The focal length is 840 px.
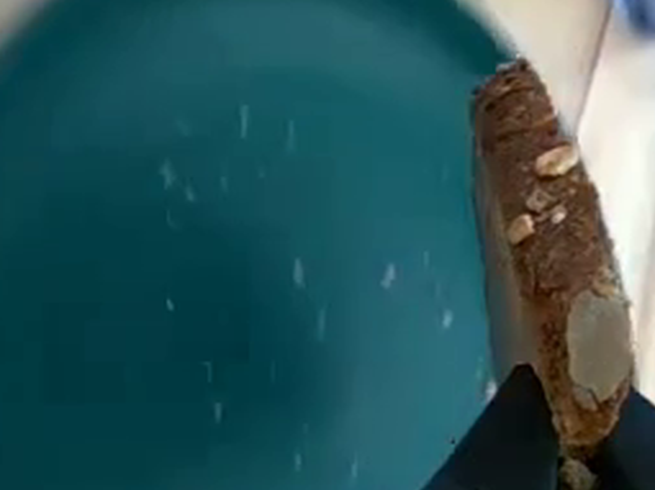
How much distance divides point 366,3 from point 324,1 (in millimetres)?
12

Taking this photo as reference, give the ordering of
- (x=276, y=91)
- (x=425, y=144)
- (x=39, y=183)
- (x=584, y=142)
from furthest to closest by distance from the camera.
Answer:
(x=584, y=142) → (x=425, y=144) → (x=276, y=91) → (x=39, y=183)

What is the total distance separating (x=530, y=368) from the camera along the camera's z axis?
96mm

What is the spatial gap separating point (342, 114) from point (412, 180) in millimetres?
28

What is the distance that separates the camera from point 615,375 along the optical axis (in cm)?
8.1

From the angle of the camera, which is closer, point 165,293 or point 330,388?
point 165,293

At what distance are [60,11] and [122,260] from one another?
0.045 m

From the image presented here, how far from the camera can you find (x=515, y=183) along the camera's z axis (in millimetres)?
97

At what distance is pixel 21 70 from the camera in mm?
141

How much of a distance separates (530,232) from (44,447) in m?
0.096

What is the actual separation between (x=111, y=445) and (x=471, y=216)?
11.8 cm

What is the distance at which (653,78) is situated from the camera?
1.197 feet

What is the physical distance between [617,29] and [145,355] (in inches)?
10.56

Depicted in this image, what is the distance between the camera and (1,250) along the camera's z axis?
143 millimetres

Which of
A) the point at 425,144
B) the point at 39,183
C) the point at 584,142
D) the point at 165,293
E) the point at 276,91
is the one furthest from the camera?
the point at 584,142

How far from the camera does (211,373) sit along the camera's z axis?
0.173 meters

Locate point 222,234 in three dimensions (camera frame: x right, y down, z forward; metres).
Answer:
(-0.021, -0.002, 0.179)

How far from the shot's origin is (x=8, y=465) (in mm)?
143

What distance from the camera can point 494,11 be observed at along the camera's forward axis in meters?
0.282

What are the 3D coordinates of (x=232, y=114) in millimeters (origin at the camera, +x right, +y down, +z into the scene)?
(-19, -28, 182)

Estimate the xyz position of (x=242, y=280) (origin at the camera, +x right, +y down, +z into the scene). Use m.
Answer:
(-0.017, 0.008, 0.182)

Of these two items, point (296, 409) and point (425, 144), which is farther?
point (425, 144)

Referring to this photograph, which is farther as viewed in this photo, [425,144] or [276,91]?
[425,144]
